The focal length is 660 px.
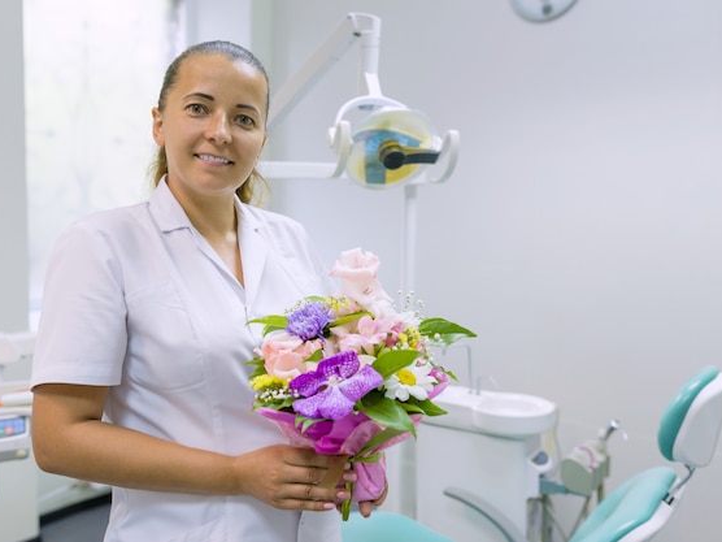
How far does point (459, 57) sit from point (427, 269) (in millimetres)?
853

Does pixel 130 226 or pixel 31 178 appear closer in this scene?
pixel 130 226

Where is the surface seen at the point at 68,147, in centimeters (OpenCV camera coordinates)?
(-132, -55, 294)

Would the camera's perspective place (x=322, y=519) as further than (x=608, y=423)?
No

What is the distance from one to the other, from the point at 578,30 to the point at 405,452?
64.7 inches

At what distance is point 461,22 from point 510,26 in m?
0.23

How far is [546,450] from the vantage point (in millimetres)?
2226

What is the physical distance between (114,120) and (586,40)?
6.97 feet

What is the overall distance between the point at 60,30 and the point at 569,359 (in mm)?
2524

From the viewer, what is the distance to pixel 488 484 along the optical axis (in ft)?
6.50

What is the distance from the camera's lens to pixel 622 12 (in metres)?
2.21

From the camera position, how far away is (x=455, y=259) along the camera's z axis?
2.65 meters

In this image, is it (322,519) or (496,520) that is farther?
(496,520)

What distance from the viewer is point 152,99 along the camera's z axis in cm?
335

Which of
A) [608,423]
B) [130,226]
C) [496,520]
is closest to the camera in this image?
[130,226]

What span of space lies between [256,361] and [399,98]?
214 cm

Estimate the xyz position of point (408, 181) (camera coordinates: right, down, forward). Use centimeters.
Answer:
(13, -24, 176)

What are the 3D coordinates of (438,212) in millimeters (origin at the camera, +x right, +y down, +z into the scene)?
(315, -239, 2702)

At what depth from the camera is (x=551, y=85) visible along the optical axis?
2.37 meters

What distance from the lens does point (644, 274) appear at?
2207mm

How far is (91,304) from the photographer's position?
0.87 meters

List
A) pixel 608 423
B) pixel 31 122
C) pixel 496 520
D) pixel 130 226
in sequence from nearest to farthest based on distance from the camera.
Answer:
pixel 130 226, pixel 496 520, pixel 608 423, pixel 31 122

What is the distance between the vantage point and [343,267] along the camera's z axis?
2.97 feet
